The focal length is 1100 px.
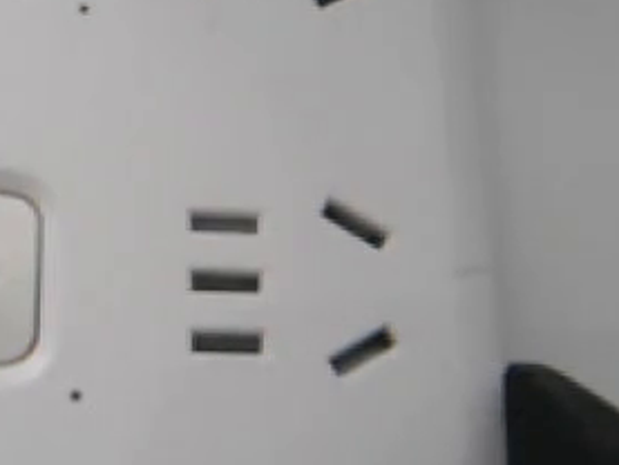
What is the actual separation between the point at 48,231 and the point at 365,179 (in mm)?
34

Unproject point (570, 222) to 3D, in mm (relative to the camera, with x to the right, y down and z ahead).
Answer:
(35, -1, 159)

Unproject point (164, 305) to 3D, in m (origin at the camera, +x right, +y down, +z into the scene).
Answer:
(-0.014, 0.007, 0.108)

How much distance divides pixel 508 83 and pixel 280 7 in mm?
51

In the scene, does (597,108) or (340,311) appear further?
(597,108)

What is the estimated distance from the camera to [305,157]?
11.7cm

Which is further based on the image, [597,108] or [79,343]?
[597,108]

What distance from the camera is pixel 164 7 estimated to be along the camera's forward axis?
118 millimetres

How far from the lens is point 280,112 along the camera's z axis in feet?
0.387

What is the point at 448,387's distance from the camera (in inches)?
4.53

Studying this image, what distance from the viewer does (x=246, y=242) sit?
0.370 ft

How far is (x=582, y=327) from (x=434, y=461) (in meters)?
0.050

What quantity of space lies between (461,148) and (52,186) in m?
0.045

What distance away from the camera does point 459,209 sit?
0.400ft

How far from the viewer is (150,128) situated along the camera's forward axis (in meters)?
0.113

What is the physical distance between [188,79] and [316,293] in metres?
0.026

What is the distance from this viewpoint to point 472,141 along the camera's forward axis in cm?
12.6

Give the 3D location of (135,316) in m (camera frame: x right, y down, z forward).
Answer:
(-0.017, 0.008, 0.107)

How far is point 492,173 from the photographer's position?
157mm

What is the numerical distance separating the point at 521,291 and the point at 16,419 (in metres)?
0.077
